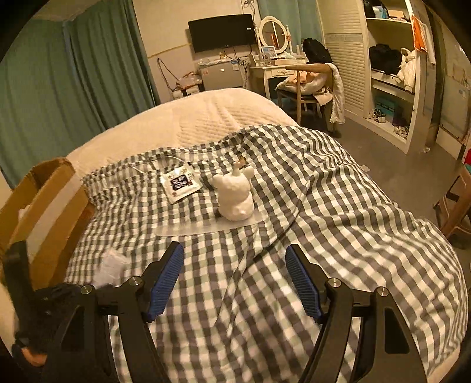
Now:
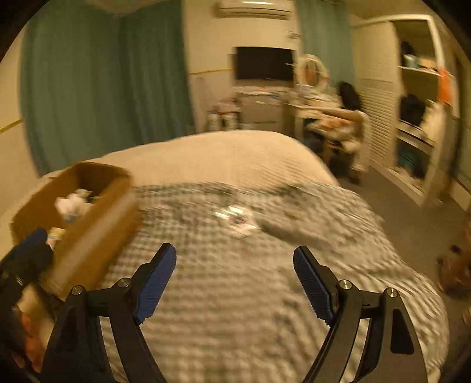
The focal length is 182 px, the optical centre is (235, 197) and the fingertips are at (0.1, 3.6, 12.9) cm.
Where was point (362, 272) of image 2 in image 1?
[343, 223]
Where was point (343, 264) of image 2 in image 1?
[314, 215]
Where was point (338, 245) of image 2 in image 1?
[304, 193]
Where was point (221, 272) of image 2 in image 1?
[161, 244]
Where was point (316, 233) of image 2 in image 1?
[273, 181]
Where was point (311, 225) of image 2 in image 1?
[266, 172]
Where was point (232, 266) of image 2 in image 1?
[173, 235]
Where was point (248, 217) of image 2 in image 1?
[192, 177]
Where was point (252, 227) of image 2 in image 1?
[196, 186]
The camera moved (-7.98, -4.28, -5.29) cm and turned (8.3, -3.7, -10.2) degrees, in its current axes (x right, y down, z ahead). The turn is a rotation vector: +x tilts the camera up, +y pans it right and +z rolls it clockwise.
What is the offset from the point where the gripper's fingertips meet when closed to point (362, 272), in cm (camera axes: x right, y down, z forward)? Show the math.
Match in image 1: (343, 223)
Lens distortion: too large to triangulate
Depth by eye ≈ 22.5 cm
Right of the camera ≈ 20.9 cm
Down from the camera ≈ 12.4 cm
Offset = (right, down, depth) − fingertips = (20.9, 12.4, 22.5) − (0.1, 3.6, 12.9) = (20.8, 8.8, 9.6) cm
Between the fingers? no
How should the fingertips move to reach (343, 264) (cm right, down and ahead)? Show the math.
Match in image 1: (314, 215)
Lens distortion: too large to triangulate
Depth by eye ≈ 25.6 cm
Right of the camera ≈ 18.4 cm
Down from the camera ≈ 11.4 cm
Offset = (right, down, depth) − fingertips = (18.4, 11.4, 25.6) − (0.1, 3.6, 12.9) = (18.3, 7.8, 12.7) cm
Between the fingers? no
